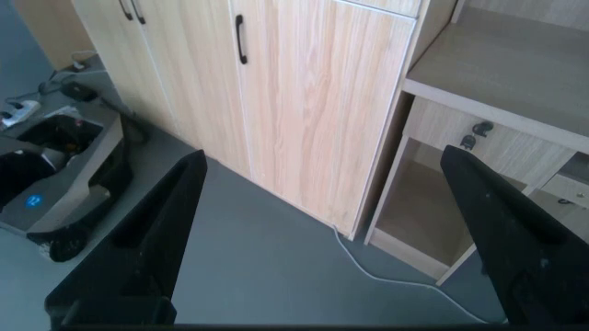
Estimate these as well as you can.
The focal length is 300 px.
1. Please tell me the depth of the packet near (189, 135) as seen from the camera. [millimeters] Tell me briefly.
I don't see the packet anywhere in the frame.
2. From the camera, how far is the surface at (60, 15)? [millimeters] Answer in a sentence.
In camera coordinates, the surface at (60, 15) has a depth of 1438 mm.
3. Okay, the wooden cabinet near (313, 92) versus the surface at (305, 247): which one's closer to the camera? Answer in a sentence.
Comparing the wooden cabinet near (313, 92) with the surface at (305, 247), the nearer to the camera is the wooden cabinet near (313, 92).
